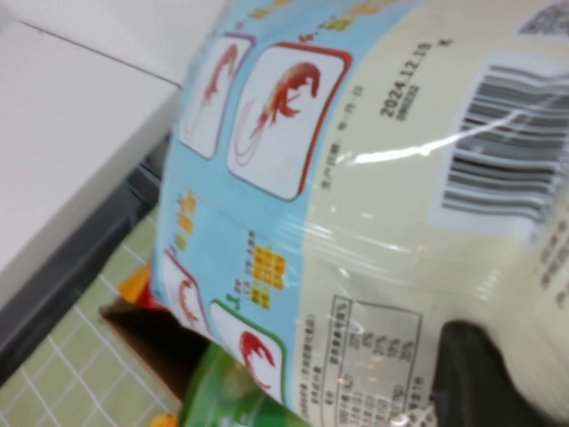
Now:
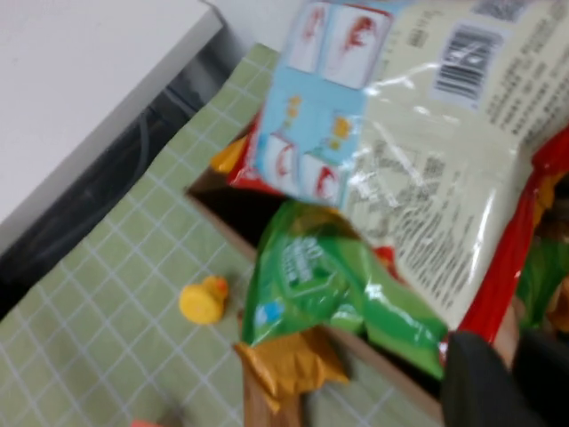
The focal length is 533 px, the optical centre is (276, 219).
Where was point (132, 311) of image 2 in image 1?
out of view
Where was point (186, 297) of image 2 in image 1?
out of view
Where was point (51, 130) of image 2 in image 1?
out of view
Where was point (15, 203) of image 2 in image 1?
out of view
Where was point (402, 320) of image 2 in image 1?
out of view
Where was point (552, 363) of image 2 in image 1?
on the gripper
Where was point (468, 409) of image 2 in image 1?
on the gripper
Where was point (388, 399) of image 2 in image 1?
out of view
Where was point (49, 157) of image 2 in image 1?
out of view
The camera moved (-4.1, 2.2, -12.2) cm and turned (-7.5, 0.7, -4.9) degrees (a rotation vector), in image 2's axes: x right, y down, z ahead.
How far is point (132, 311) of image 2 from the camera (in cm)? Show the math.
Match in image 1: out of view, so can't triangulate
Depth by eye: about 55.9 cm
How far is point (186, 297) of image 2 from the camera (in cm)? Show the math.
Match in image 1: out of view, so can't triangulate
Depth by eye: about 51.7 cm
